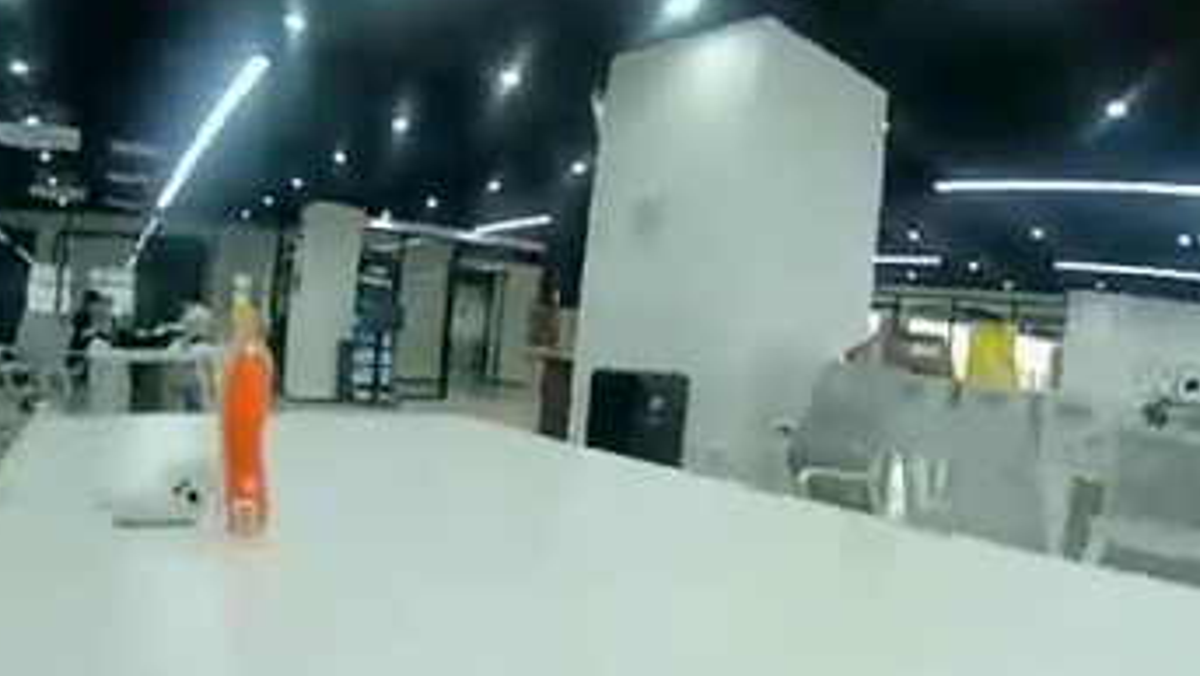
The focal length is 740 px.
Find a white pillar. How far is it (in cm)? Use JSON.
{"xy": [736, 176], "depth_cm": 308.5}
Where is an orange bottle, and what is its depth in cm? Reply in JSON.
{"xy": [246, 394], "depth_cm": 65.7}
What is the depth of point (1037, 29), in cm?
304.4
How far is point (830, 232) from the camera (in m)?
3.504
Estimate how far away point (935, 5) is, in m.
3.022
